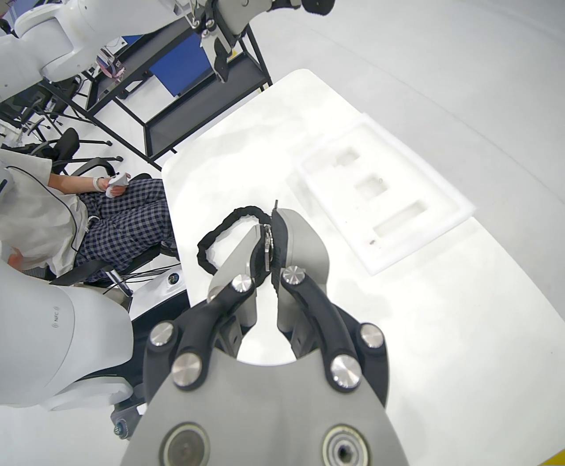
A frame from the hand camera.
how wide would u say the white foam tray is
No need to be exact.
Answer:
8in
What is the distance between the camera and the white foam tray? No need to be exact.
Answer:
15in
